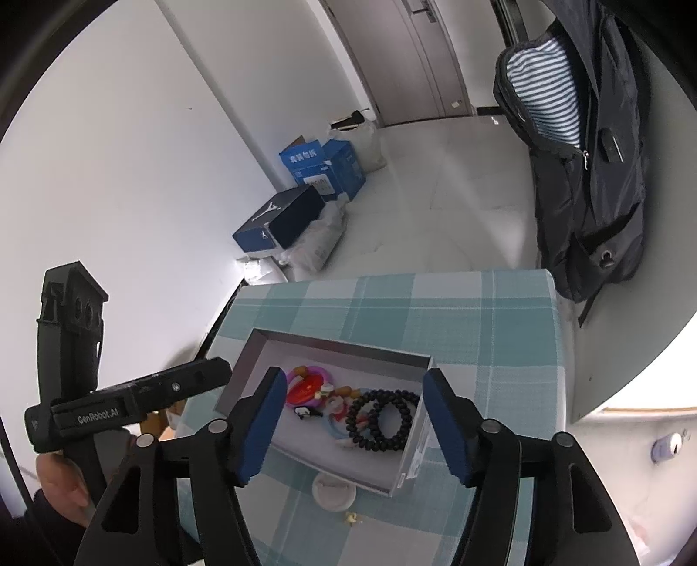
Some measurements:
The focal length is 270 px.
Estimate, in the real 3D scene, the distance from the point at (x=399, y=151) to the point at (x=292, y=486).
71.6 inches

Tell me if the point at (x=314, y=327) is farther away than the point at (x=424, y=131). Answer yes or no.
no

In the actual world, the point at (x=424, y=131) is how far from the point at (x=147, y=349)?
84.3 inches

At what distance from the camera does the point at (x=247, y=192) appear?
43.4 inches

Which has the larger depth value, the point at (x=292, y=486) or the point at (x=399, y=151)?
the point at (x=399, y=151)

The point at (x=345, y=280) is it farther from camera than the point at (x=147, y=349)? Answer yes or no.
no

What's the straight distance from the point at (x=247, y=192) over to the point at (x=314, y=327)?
41.7 inches

